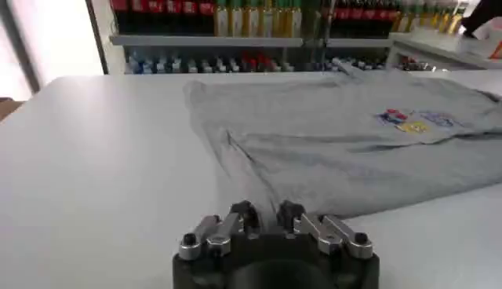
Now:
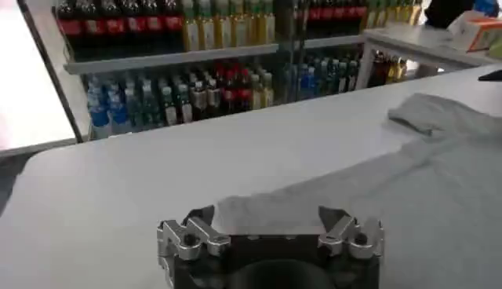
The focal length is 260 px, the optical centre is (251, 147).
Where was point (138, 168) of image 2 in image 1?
[130, 93]
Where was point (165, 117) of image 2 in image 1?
hidden
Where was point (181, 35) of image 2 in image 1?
[212, 21]
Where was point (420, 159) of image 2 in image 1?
[368, 117]
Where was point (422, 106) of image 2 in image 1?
[401, 87]
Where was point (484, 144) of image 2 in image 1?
[438, 117]
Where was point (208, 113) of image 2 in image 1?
hidden
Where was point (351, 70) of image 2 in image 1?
hidden
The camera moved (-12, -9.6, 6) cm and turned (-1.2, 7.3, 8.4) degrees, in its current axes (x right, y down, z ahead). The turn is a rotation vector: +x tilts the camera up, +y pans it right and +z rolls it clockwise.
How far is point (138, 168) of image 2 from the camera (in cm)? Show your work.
In image 1: (130, 93)
Lens distortion: small
Without the rotation = (130, 93) rotated by (1.2, -7.3, -8.4) degrees = (79, 105)
Parallax in y = 105 - 168 = -63 px
Pixels from centre = 105 - 147 = -42 px
Depth = (focal length * move down - pixels from centre * move ahead) / parallax = (260 * (-9.6) - (-42) * 6) / (-63) = (-2496 - (-252)) / (-63) = -2244 / (-63) = 35.6 cm
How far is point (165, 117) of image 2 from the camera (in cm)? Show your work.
In image 1: hidden, so can't triangulate
Estimated depth ~ 121.2 cm
